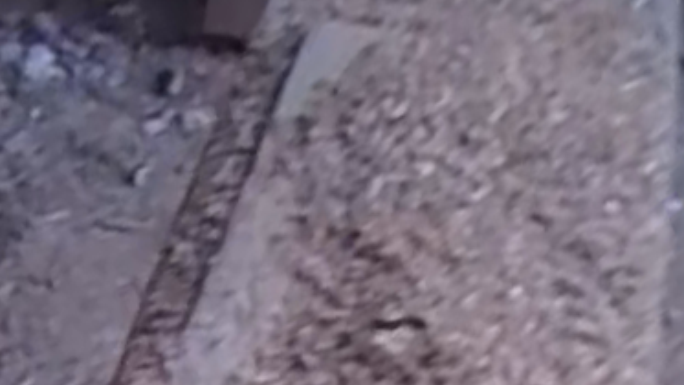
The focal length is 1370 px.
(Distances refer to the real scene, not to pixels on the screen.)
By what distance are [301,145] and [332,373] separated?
129 millimetres

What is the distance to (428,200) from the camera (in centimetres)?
56.6

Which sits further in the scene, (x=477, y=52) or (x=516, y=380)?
(x=477, y=52)

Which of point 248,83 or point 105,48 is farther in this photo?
point 105,48

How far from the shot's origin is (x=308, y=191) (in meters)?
0.57

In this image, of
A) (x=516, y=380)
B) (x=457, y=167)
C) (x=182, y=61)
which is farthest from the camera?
(x=182, y=61)

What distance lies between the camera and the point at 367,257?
0.54 m

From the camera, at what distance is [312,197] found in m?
0.57

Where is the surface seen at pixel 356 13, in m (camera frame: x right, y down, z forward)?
(0.007, -0.089, 0.684)

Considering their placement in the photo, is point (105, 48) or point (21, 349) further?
point (105, 48)

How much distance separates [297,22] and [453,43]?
91 millimetres

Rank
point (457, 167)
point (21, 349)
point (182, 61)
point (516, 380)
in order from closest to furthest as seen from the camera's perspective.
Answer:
point (516, 380) → point (457, 167) → point (21, 349) → point (182, 61)

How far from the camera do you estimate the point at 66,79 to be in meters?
1.74

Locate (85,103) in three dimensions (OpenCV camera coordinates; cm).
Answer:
(-32.7, -11.4, 173.0)

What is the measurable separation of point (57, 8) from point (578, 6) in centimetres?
118.8

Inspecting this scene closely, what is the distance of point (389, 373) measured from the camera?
1.605ft

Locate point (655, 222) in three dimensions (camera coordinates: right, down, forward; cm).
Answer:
(12.9, 1.3, 58.1)

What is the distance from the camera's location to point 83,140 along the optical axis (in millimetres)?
1714

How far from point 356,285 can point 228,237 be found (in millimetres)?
59

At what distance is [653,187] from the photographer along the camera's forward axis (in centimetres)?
60.2

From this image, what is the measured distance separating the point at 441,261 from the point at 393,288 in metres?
0.02

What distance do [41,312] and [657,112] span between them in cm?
95.1

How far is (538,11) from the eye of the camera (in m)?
0.69
